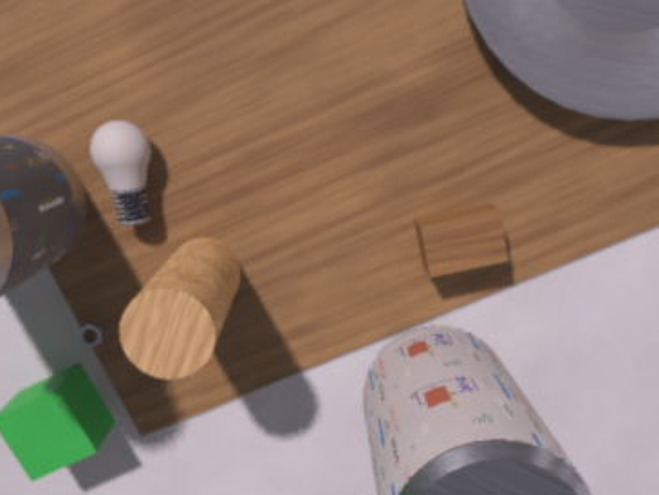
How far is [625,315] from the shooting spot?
0.33 metres

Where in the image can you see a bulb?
(123, 168)

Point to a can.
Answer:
(472,479)

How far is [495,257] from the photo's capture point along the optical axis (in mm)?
302

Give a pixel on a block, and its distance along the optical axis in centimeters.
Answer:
(461,239), 30.1 centimeters

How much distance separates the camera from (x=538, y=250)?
12.82 inches

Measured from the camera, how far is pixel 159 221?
0.32 m

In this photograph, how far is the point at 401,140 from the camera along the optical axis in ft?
1.03

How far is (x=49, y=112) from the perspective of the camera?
0.31 metres

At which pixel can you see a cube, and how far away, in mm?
(55,421), 305 mm

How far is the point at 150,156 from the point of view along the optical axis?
0.32 m

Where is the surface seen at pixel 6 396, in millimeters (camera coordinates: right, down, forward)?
(-147, 68, 336)

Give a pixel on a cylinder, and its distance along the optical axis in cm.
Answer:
(181, 309), 23.8 cm

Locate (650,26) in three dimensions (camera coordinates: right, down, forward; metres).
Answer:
(0.127, -0.086, 0.305)

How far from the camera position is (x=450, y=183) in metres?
0.32

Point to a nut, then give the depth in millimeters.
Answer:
(85,338), 327 millimeters
